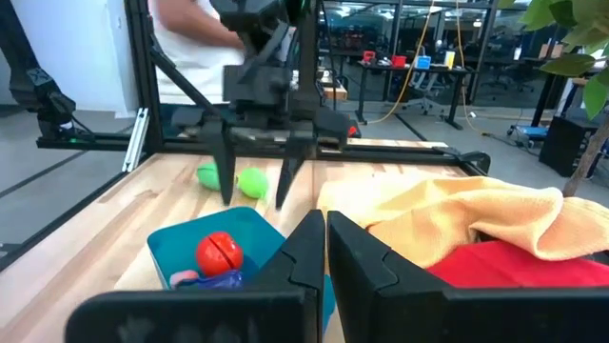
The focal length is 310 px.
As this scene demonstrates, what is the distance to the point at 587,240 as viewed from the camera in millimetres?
246

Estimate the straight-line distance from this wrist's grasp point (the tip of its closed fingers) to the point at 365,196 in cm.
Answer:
40.7

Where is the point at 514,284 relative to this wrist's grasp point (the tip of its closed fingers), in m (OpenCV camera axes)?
(0.168, 0.076, 0.148)

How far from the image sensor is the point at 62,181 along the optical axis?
95.00 inches

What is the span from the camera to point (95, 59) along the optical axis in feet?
11.587

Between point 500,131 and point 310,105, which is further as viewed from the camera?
point 500,131

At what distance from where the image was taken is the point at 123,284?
352mm

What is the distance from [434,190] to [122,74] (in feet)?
13.526

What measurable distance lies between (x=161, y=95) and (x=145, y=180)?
0.822 feet

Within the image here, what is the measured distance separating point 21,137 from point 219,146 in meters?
4.181

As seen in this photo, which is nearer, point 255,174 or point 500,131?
point 255,174

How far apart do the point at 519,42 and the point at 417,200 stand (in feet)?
17.154

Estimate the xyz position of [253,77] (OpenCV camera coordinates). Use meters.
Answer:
(-0.041, -0.080, 0.266)

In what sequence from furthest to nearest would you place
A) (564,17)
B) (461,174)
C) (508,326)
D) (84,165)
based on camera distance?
(84,165)
(461,174)
(564,17)
(508,326)

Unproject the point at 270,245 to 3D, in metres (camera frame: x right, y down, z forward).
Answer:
(-0.035, 0.084, 0.353)

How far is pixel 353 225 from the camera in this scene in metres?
0.092

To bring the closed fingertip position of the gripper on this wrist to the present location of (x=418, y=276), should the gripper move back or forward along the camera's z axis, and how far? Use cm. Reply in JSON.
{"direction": "back", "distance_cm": 4.6}

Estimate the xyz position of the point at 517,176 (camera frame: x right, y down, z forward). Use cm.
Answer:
(196.6, 5.1, 280.6)

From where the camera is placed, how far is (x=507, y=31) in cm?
430.6

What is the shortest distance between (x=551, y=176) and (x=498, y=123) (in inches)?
75.53

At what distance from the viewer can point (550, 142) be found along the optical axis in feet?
10.378

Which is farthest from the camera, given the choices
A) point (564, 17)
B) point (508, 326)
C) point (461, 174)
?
point (461, 174)

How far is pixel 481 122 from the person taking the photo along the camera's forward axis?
15.088ft

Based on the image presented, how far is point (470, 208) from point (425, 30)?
4621mm

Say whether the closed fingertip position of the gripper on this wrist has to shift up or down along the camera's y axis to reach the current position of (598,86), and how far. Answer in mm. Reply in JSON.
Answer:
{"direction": "up", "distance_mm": 84}

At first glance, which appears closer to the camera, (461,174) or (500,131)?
(461,174)

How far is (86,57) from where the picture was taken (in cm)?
352.1
